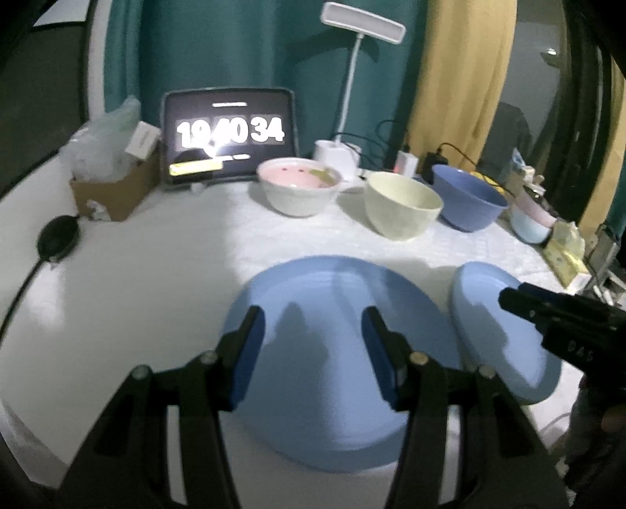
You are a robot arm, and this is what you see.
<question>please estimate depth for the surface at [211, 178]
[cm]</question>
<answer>Depth: 36.3 cm.</answer>
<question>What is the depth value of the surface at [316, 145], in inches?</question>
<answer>I'd estimate 16.5 in.</answer>
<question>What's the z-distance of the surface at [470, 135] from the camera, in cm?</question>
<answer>Its depth is about 42.7 cm.</answer>
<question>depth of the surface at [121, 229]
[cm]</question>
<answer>It's 26.2 cm away.</answer>
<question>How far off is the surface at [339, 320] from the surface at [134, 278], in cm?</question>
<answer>~21.8 cm</answer>
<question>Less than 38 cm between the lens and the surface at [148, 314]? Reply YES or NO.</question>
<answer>YES</answer>
